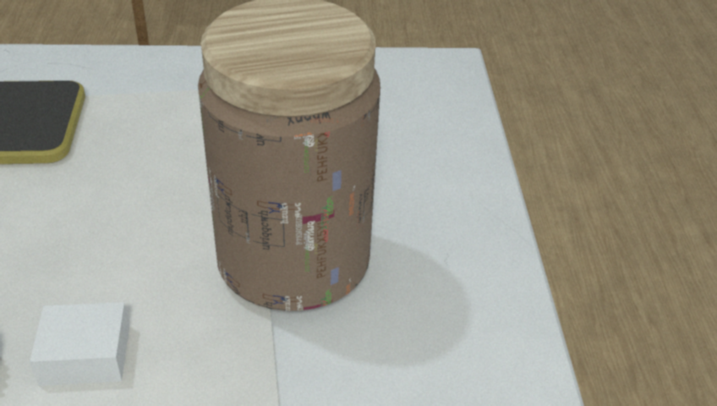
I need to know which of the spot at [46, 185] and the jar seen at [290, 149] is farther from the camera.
The spot at [46, 185]
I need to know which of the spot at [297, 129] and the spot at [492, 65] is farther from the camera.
The spot at [492, 65]
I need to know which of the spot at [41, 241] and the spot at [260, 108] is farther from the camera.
The spot at [41, 241]
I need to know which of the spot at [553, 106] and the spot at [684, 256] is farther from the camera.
The spot at [553, 106]
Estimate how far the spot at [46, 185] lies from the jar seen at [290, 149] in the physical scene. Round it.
7 inches
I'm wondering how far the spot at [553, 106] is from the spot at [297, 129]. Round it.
76 inches
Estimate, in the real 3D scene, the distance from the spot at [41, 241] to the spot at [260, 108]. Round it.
6 inches
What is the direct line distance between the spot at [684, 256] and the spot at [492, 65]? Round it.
31 inches
